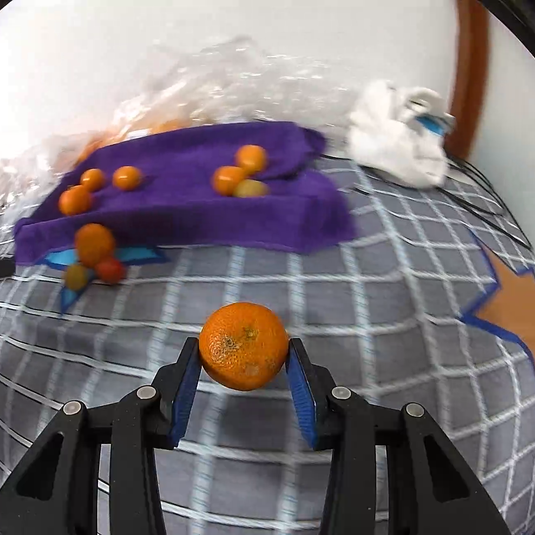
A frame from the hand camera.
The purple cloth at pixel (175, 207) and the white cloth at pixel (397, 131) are 247mm apart.
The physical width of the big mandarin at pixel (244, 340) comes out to 38mm.
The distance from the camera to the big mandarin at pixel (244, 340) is 102mm.
